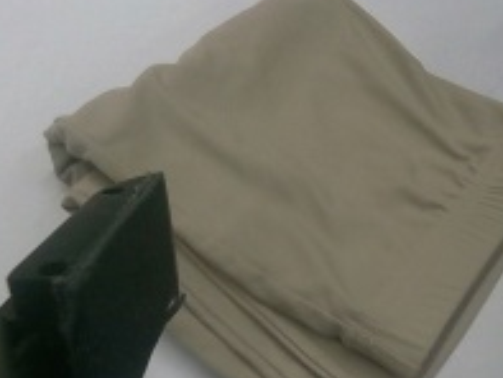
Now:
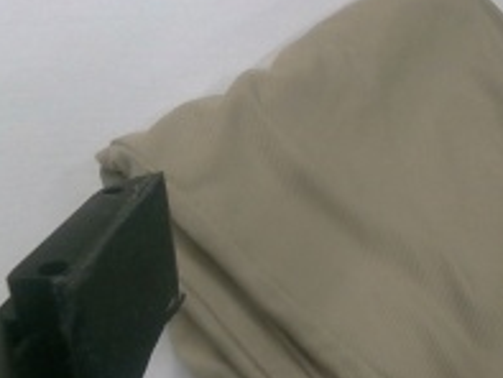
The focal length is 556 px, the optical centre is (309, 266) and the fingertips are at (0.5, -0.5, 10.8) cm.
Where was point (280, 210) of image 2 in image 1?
[180, 159]
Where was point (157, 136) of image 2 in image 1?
[84, 114]
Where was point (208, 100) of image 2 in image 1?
[122, 88]
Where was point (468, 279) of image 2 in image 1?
[327, 199]
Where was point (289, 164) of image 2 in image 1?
[187, 128]
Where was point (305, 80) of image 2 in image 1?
[198, 69]
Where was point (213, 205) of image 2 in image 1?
[126, 156]
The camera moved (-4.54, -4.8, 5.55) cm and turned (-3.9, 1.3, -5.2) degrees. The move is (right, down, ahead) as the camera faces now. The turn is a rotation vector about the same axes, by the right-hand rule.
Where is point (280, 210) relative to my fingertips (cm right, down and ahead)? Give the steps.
In image 1: (180, 159)
Lens distortion: small
With the camera's turn undone = (180, 159) rotated by (3.9, -1.3, 5.2) degrees = (177, 106)
Shift in y = 106 - 210 = -104 px
Pixels from centre = 106 - 266 = -160 px
Depth = (focal length · move down - pixels from centre · move ahead) / shift = (556 · (-4.8) - (-160) · 5.55) / (-104) = (-2668.8 - (-888)) / (-104) = -1780.8 / (-104) = 17.1 cm
Right of the camera = (x - centre x) · depth / focal length = (280 - 309) · 17.1 / 556 = -0.9 cm
Down from the camera = (y - centre y) · depth / focal length = (210 - 266) · 17.1 / 556 = -1.7 cm
Offset = (right, down, depth) - fingertips = (-0.9, -1.7, 17.1) - (0.5, -0.5, 10.8) = (-1.4, -1.2, 6.3) cm
Between the fingers? no
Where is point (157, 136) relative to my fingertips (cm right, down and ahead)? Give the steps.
In image 1: (84, 114)
Lens distortion: small
With the camera's turn undone = (84, 114) rotated by (3.9, -1.3, 5.2) degrees = (81, 50)
Shift in y = 50 - 136 = -86 px
Pixels from centre = 50 - 266 = -216 px
Depth = (focal length · move down - pixels from centre · move ahead) / shift = (556 · (-4.8) - (-216) · 5.55) / (-86) = (-2668.8 - (-1198.8)) / (-86) = -1470 / (-86) = 17.1 cm
Right of the camera = (x - centre x) · depth / focal length = (157 - 309) · 17.1 / 556 = -4.7 cm
Down from the camera = (y - centre y) · depth / focal length = (136 - 266) · 17.1 / 556 = -4.0 cm
Offset = (right, down, depth) - fingertips = (-4.7, -4.0, 17.1) - (0.5, -0.5, 10.8) = (-5.2, -3.5, 6.3) cm
Between the fingers? no
